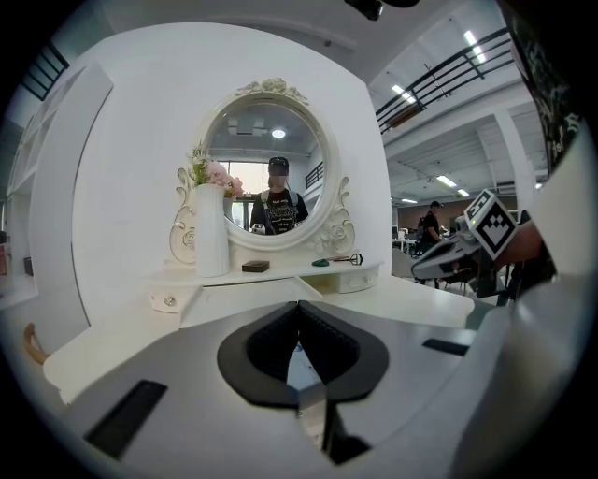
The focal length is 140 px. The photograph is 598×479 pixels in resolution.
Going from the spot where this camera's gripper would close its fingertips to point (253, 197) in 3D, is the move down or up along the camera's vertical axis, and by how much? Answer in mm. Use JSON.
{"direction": "up", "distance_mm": 185}

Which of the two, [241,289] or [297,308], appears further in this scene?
[241,289]

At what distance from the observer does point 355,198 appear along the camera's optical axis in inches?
22.91

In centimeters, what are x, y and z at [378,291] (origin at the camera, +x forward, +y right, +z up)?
(40.7, 26.6, -18.2)

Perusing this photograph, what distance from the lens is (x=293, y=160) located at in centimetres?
50.0

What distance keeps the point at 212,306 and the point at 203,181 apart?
0.958 ft

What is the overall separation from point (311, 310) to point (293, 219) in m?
0.421

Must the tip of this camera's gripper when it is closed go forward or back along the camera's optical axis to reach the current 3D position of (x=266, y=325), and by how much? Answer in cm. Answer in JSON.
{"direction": "back", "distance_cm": 4.0}

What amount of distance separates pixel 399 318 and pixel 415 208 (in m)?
5.631

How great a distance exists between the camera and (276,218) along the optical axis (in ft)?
1.580

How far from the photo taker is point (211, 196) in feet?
1.038

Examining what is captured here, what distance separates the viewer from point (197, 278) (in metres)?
0.301

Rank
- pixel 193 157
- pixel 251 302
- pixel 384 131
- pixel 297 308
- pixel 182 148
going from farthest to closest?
pixel 384 131
pixel 182 148
pixel 193 157
pixel 251 302
pixel 297 308

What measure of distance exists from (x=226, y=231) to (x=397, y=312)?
0.492 metres

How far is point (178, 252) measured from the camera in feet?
1.171

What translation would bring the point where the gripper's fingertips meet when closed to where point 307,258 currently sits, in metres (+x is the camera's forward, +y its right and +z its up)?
(0.382, 0.027, -0.027)

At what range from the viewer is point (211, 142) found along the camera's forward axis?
0.392 metres

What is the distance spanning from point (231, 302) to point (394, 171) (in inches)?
175.35

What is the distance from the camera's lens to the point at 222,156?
1.373 feet

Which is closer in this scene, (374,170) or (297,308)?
(297,308)

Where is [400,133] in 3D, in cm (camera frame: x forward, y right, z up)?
(194.3, 192.9, 193.4)

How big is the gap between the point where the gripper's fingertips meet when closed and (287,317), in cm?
2.7

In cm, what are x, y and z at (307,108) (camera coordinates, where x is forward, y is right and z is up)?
(46.0, 4.1, 52.7)

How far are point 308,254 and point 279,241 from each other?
116mm

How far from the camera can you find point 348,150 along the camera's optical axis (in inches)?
22.39

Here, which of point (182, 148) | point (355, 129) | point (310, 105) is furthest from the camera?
point (355, 129)
